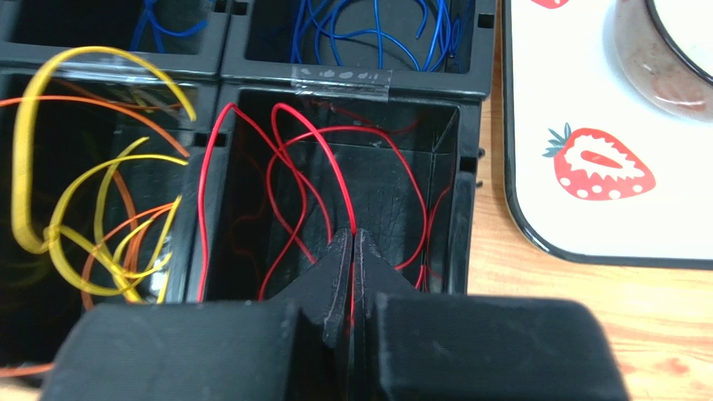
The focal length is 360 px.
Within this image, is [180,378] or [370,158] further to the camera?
[370,158]

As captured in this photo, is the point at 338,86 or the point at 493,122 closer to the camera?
the point at 338,86

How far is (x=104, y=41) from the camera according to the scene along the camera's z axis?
0.745 ft

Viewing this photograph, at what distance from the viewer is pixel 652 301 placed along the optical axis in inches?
8.35

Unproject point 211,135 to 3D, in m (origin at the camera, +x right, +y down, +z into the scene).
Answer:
(-0.062, -0.028, 0.159)

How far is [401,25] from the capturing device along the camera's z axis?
24.3 centimetres

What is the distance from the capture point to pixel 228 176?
0.163 meters

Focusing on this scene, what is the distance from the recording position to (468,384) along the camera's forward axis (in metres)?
0.029

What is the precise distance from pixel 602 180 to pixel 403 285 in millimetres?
194

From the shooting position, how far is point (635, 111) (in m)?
0.222

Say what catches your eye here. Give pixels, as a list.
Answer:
- blue cables (379, 34)
- red cable (344, 188)

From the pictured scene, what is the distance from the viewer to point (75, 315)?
0.233 m

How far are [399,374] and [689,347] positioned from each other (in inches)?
10.68

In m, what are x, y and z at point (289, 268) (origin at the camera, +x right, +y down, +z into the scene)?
(-0.039, 0.044, 0.227)

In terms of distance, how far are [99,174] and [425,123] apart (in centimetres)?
21.3

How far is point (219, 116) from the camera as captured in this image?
160 mm

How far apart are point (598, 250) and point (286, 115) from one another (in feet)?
0.645

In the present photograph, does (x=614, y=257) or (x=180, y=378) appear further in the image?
(x=614, y=257)
